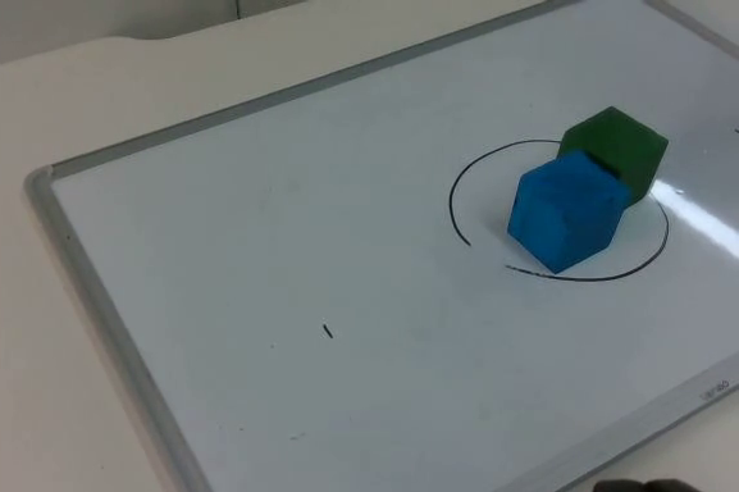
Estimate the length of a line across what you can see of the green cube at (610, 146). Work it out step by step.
True span ≈ 6.4 cm
Edges: (577, 124), (655, 176)
Apparent span = √((655 - 577)² + (176 - 124)²) = 94 px
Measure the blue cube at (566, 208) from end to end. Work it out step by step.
True span ≈ 6.6 cm
Edges: (530, 251), (601, 169)
Apparent span = √((601 - 530)² + (251 - 169)²) = 108 px
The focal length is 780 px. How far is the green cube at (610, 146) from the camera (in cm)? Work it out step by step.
Distance from the camera = focal length · true span / apparent span = 780 · 6.4 / 94 = 53.1 cm
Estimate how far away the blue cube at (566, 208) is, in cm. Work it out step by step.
Distance from the camera = focal length · true span / apparent span = 780 · 6.6 / 108 = 47.7 cm
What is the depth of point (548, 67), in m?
0.668
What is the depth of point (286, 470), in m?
0.420
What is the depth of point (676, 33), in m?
0.703
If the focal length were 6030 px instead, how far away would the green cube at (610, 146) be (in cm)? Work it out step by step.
Distance from the camera = focal length · true span / apparent span = 6030 · 6.4 / 94 = 410.6 cm
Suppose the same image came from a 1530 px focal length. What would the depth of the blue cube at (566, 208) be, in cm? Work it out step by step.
Distance from the camera = focal length · true span / apparent span = 1530 · 6.6 / 108 = 93.5 cm
